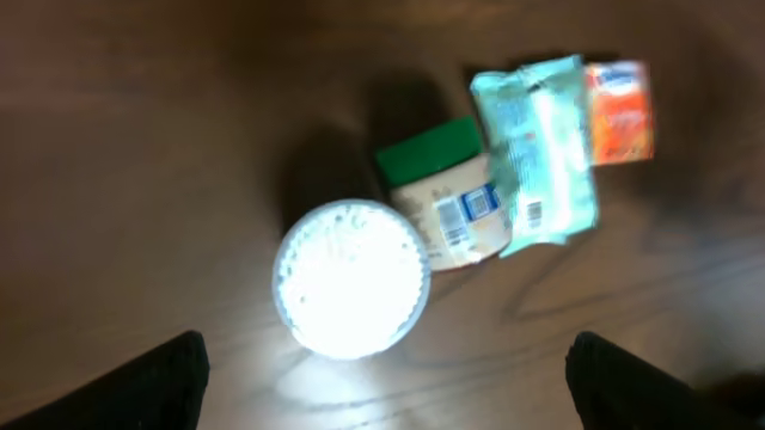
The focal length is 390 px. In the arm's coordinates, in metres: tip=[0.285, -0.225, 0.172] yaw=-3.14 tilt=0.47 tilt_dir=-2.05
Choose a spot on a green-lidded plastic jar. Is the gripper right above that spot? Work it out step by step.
Green-lidded plastic jar: at (448, 196)
Going straight down, the gripper lands at: (337, 278)
Gap right in the image ≈ 0.064 m
Gap up in the image ≈ 0.040 m
Image right, in the arm's axes = (cos(yaw), sin(yaw)) = (cos(-3.14), sin(-3.14)) = (-1.000, -0.002)
Image up, in the arm's axes = (-sin(yaw), cos(yaw)) = (0.002, -1.000)
Move = gap right × image right + gap up × image up = 0.064 × (-1.000, -0.002) + 0.040 × (0.002, -1.000) = (-0.064, -0.040) m
Target = tip + move = (0.285, -0.225) + (-0.064, -0.040) = (0.221, -0.265) m
Length of the move = √((-0.064)² + (-0.040)²) = 0.075 m
Lined up (within 0.02 m)? 0.075 ≥ 0.02, so no
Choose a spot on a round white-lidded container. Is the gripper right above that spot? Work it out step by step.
Round white-lidded container: at (353, 278)
Going straight down, the gripper lands at: (337, 278)
Gap right in the image ≈ 0.008 m
Gap up in the image ≈ 0.000 m
Image right, in the arm's axes = (cos(yaw), sin(yaw)) = (cos(-3.14), sin(-3.14)) = (-1.000, -0.002)
Image up, in the arm's axes = (-sin(yaw), cos(yaw)) = (0.002, -1.000)
Move = gap right × image right + gap up × image up = 0.008 × (-1.000, -0.002) + 0.000 × (0.002, -1.000) = (-0.008, 0.000) m
Target = tip + move = (0.285, -0.225) + (-0.008, 0.000) = (0.277, -0.225) m
Length of the move = √((-0.008)² + 0.000²) = 0.008 m
Lined up (within 0.02 m)? 0.008 < 0.02, so yes
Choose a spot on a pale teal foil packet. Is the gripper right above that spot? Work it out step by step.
Pale teal foil packet: at (534, 151)
Going straight down, the gripper lands at: (337, 278)
Gap right in the image ≈ 0.143 m
Gap up in the image ≈ 0.073 m
Image right, in the arm's axes = (cos(yaw), sin(yaw)) = (cos(-3.14), sin(-3.14)) = (-1.000, -0.002)
Image up, in the arm's axes = (-sin(yaw), cos(yaw)) = (0.002, -1.000)
Move = gap right × image right + gap up × image up = 0.143 × (-1.000, -0.002) + 0.073 × (0.002, -1.000) = (-0.143, -0.073) m
Target = tip + move = (0.285, -0.225) + (-0.143, -0.073) = (0.142, -0.298) m
Length of the move = √((-0.143)² + (-0.073)²) = 0.161 m
Lined up (within 0.02 m)? 0.161 ≥ 0.02, so no
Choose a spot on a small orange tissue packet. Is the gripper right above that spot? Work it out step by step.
Small orange tissue packet: at (619, 112)
Going straight down, the gripper lands at: (337, 278)
Gap right in the image ≈ 0.206 m
Gap up in the image ≈ 0.103 m
Image right, in the arm's axes = (cos(yaw), sin(yaw)) = (cos(-3.14), sin(-3.14)) = (-1.000, -0.002)
Image up, in the arm's axes = (-sin(yaw), cos(yaw)) = (0.002, -1.000)
Move = gap right × image right + gap up × image up = 0.206 × (-1.000, -0.002) + 0.103 × (0.002, -1.000) = (-0.206, -0.103) m
Target = tip + move = (0.285, -0.225) + (-0.206, -0.103) = (0.079, -0.328) m
Length of the move = √((-0.206)² + (-0.103)²) = 0.230 m
Lined up (within 0.02 m)? 0.230 ≥ 0.02, so no
